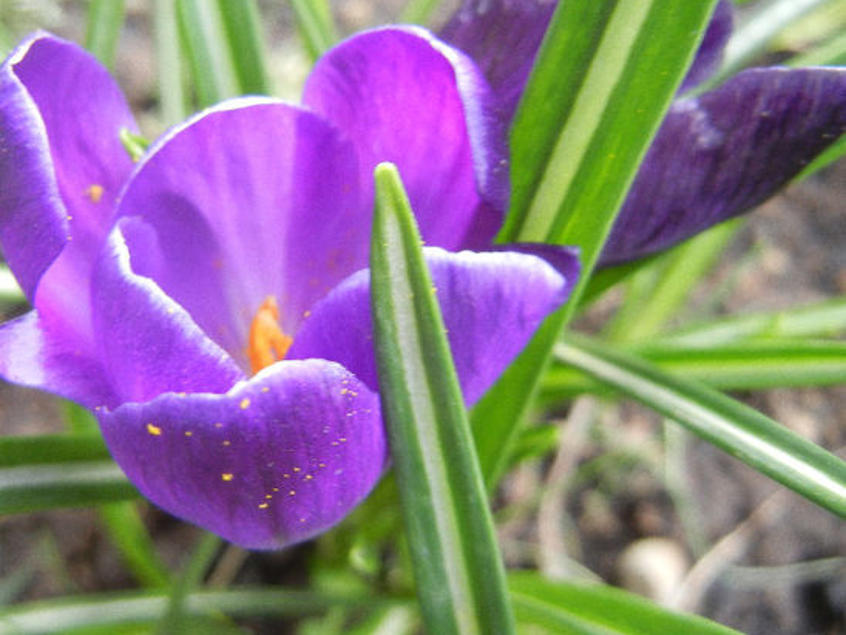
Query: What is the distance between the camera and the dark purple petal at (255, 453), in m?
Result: 0.101 meters
